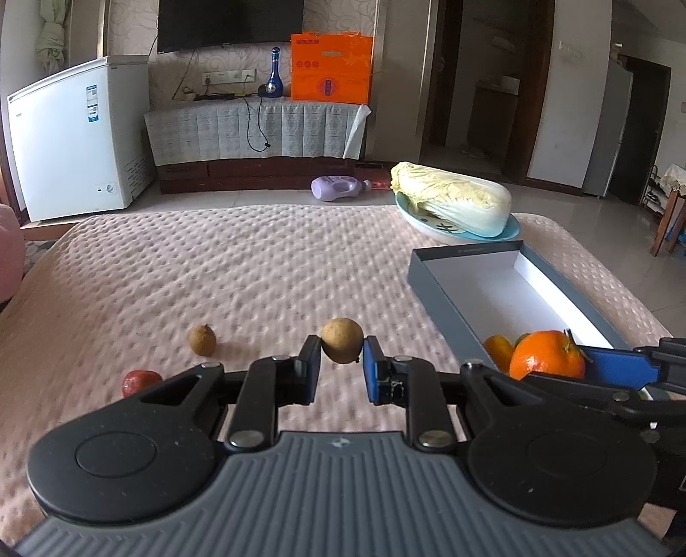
The spot at (74, 181) sits deeper in the scene than the spot at (294, 400), by 116 centimeters.
From the lens, the spot at (433, 201) is about 46 centimeters away.
Between the spot at (168, 182) and the spot at (145, 216), the one lying at greater depth is the spot at (168, 182).
The straight-line distance between the spot at (168, 182) and the spot at (74, 181) is 60 centimeters.
Of the spot at (438, 159) and the spot at (411, 153), the one with the larger depth is the spot at (438, 159).
